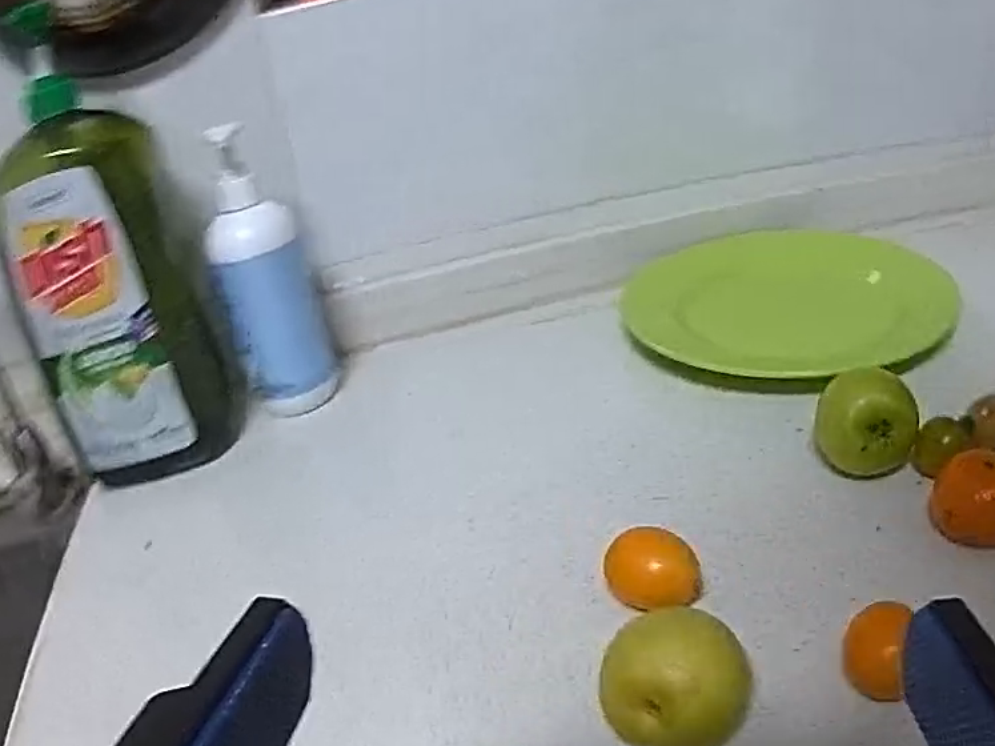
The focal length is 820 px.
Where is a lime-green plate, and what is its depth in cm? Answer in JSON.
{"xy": [790, 307], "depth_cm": 53.6}
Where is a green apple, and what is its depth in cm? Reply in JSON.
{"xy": [866, 422], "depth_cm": 35.8}
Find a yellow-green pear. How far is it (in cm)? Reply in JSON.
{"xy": [673, 682], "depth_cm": 23.9}
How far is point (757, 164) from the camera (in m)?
0.628
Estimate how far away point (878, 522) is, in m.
0.348
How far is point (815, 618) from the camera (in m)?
0.304
